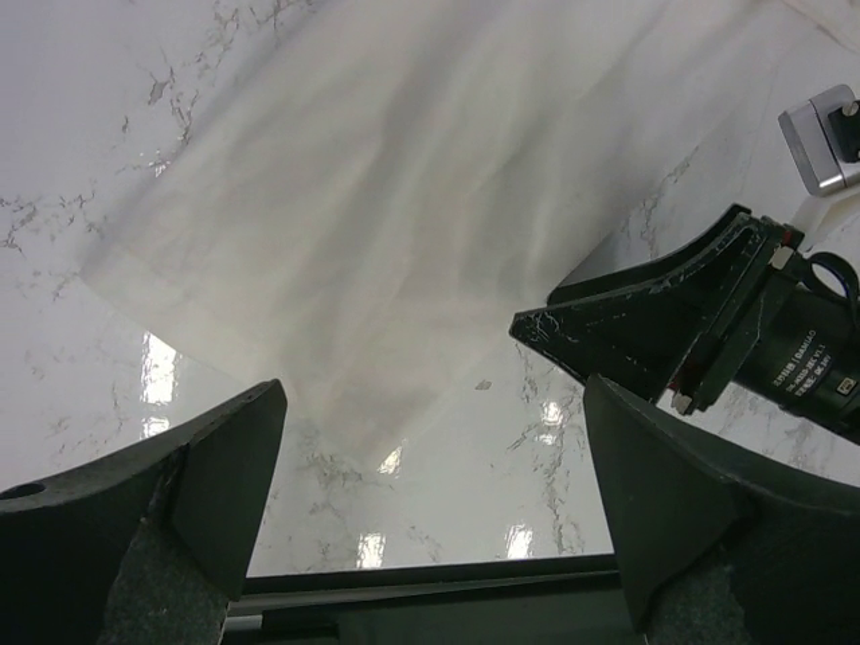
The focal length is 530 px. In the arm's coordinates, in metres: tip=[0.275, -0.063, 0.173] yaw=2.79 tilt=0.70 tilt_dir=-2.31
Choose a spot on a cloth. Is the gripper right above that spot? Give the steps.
Cloth: pixel (425, 157)
Spot straight below the gripper: (347, 292)
Offset right in the picture ≈ 0.045 m
Offset up in the picture ≈ 0.075 m
Picture right, in the arm's axes = (cos(yaw), sin(yaw)) = (cos(2.79), sin(2.79)) = (-0.939, 0.344)
Picture up, in the arm's axes = (-sin(yaw), cos(yaw)) = (-0.344, -0.939)
Move = offset right × picture right + offset up × picture up = 0.045 × (-0.939, 0.344) + 0.075 × (-0.344, -0.939) = (-0.068, -0.055) m
Target = tip + move = (0.275, -0.063) + (-0.068, -0.055) = (0.207, -0.118) m
Length of the move = √((-0.068)² + (-0.055)²) = 0.087 m
Lined up (within 0.02 m)? 0.087 ≥ 0.02, so no
